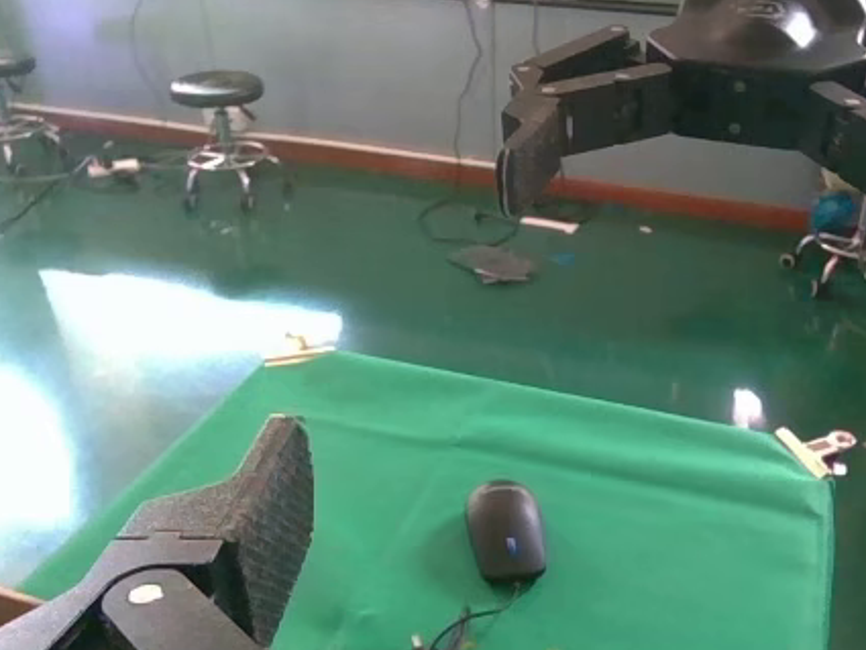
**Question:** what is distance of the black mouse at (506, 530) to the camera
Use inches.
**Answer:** 28.0 in

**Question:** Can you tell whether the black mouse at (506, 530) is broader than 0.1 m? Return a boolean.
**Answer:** false

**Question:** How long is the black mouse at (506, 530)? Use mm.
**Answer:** 92 mm

